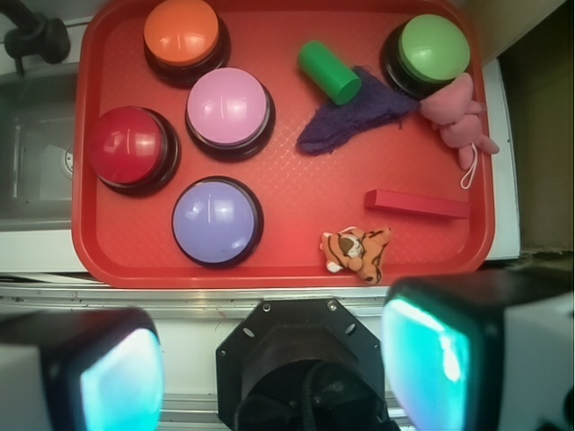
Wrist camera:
depth order the point at (557, 142) vs the point at (23, 127) - farther = The point at (23, 127)
true distance the tray at (279, 259) to the point at (23, 127) = 31.4 cm
the point at (557, 142) ↔ the point at (207, 372) distance = 41.3 cm
the tray at (279, 259) depth estimate = 29.0 cm
the point at (516, 78) camera range = 29.2 cm
d(the point at (13, 253), the point at (460, 29)) = 52.7 cm
depth to the point at (13, 253) = 29.6 cm
